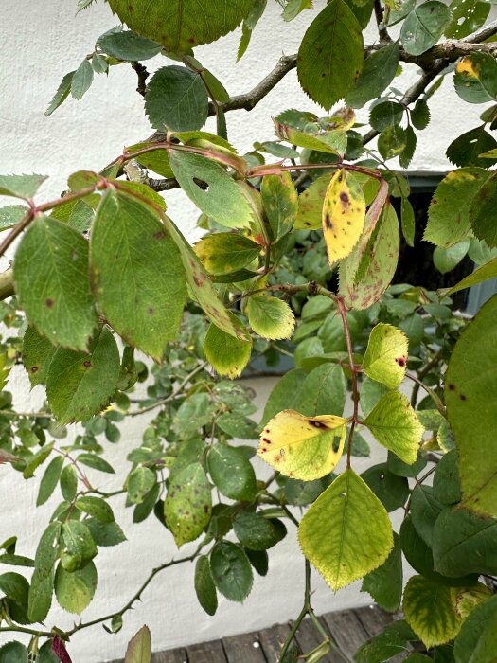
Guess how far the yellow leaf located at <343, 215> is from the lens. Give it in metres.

Roughly 0.347 m.

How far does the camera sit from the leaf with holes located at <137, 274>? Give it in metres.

Roughly 0.277 m.

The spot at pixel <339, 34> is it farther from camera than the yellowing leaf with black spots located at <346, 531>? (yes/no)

Yes.

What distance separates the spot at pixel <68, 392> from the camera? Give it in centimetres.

Roughly 33.8 cm.

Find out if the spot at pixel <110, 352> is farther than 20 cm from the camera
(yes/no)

Yes.

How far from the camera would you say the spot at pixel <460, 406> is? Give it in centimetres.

Roughly 27.8 cm.

